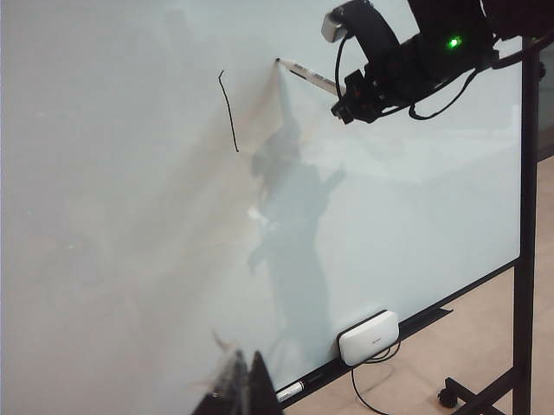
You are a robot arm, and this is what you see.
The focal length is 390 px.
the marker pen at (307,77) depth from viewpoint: 21.3 inches
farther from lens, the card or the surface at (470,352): not in this picture
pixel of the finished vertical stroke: (229,113)
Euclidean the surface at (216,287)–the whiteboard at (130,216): 6.5 inches
